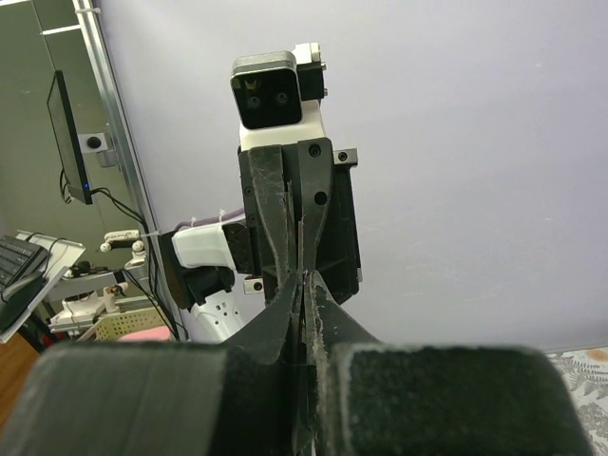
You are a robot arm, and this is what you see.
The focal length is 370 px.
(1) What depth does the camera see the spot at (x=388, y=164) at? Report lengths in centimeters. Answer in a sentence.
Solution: The camera sees the spot at (x=388, y=164) at a depth of 74.4 cm.
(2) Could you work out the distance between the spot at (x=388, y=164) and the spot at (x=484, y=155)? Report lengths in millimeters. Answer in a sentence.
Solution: The vector from the spot at (x=388, y=164) to the spot at (x=484, y=155) has a length of 191 mm.
